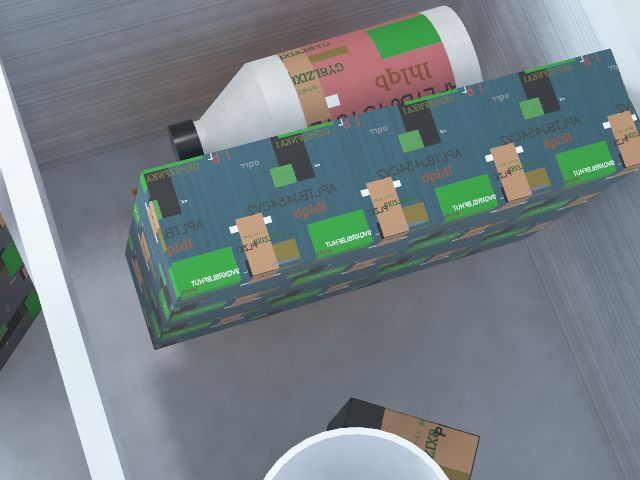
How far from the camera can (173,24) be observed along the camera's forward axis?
663mm

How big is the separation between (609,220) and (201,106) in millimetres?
267

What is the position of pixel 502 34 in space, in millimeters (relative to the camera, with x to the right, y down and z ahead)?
(105, -119, 713)

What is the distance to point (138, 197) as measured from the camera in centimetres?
54.0

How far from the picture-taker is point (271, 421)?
738 mm

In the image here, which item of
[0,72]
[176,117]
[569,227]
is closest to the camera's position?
[0,72]

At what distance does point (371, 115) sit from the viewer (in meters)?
0.535

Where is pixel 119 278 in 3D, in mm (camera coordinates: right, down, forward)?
(-123, 24, 759)

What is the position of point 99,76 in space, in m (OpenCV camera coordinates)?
(-0.123, -0.091, 0.688)

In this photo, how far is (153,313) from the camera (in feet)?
2.000

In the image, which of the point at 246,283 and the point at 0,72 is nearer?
the point at 246,283

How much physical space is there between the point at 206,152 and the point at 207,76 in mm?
100

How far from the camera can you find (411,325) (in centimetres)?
76.5

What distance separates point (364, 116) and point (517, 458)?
0.970 feet

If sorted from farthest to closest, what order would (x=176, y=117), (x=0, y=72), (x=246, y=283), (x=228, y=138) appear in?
(x=176, y=117)
(x=228, y=138)
(x=0, y=72)
(x=246, y=283)

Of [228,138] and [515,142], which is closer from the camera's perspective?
[515,142]

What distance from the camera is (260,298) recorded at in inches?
23.12

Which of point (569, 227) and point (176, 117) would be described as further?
point (176, 117)

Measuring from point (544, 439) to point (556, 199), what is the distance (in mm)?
218

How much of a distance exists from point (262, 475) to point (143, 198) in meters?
0.259

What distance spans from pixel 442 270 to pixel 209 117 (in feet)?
0.671

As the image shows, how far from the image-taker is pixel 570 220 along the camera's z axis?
69.7 centimetres

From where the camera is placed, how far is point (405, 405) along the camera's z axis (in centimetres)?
74.8
